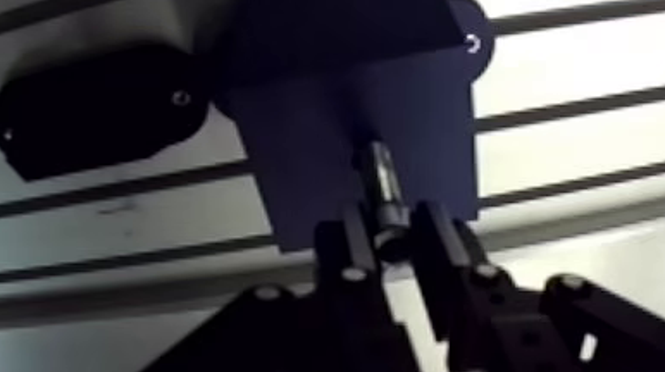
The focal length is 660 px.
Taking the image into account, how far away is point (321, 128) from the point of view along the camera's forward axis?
20.7 cm

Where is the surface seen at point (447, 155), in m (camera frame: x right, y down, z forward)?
(0.038, -0.010, 0.218)

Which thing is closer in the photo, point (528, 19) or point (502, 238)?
point (528, 19)

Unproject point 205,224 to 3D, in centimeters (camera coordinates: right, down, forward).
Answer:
(-6.4, 2.0, 32.9)

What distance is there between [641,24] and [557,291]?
7.35 inches

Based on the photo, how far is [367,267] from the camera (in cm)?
14.2

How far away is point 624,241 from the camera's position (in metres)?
0.347

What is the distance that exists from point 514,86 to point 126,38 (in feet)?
0.554

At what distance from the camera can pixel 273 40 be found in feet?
0.703

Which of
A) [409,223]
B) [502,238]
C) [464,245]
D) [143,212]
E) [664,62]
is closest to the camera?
[464,245]

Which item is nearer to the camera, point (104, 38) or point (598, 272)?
point (104, 38)

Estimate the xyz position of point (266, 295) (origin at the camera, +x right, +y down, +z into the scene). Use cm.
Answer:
(-1.3, 2.2, 13.0)

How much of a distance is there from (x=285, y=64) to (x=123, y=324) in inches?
8.86

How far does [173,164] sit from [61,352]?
6.60 inches

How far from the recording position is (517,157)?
1.027 feet

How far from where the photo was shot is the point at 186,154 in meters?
0.299

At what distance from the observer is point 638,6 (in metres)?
0.266

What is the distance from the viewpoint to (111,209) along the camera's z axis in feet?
1.049

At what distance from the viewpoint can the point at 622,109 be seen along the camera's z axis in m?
0.298

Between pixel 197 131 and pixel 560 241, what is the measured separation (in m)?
0.201

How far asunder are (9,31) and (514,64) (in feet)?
0.713

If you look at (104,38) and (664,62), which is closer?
(104,38)

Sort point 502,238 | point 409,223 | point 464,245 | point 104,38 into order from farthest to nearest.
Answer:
point 502,238 → point 104,38 → point 409,223 → point 464,245
